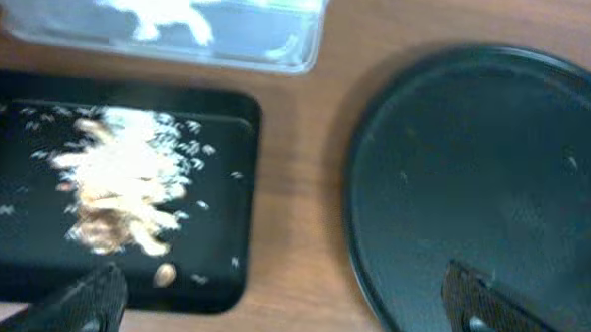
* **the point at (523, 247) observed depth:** 12.6 inches
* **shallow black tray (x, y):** (220, 133)
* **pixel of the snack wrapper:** snack wrapper not found
